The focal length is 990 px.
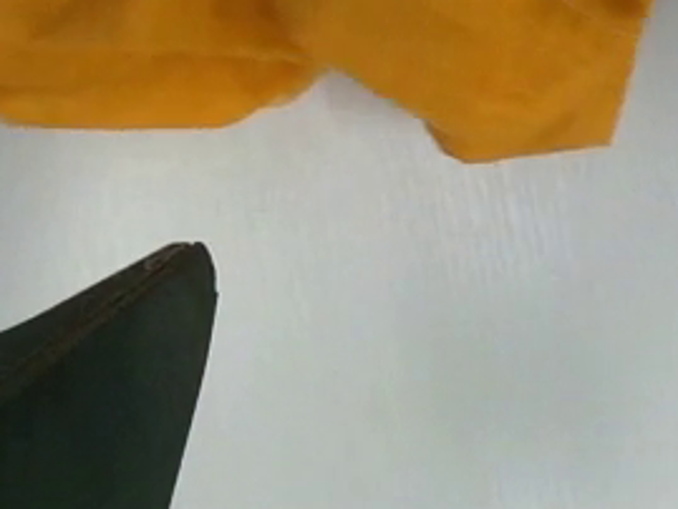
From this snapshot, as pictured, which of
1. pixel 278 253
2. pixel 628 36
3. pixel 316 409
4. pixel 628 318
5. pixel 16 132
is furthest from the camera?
pixel 628 318

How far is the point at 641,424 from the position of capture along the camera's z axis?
0.389 metres

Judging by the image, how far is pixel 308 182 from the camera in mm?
314

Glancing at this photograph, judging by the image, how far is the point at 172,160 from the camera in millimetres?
300

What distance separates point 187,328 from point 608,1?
16.2 centimetres

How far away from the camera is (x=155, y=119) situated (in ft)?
0.921

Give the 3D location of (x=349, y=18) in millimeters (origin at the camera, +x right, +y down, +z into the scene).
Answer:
(2, -57, 234)

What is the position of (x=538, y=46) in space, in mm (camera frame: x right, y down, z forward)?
(53, -55, 255)

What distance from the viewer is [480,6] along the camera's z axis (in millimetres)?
243

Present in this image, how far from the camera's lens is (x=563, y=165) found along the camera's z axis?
13.39 inches

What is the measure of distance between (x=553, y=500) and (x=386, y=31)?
223 mm

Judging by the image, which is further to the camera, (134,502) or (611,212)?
(611,212)

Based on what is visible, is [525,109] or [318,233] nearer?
[525,109]

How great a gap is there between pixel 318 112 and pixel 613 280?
133 mm

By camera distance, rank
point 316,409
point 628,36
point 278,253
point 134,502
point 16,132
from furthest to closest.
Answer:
point 316,409
point 278,253
point 16,132
point 628,36
point 134,502

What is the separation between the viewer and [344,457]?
35.2 centimetres

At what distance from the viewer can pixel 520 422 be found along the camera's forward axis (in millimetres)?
371

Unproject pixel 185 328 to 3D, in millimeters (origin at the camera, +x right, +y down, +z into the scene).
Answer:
(-21, 10, 144)

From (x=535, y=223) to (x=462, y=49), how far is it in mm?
112

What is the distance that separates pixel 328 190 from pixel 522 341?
0.318ft

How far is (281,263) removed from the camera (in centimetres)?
32.1

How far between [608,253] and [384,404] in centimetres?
9.8
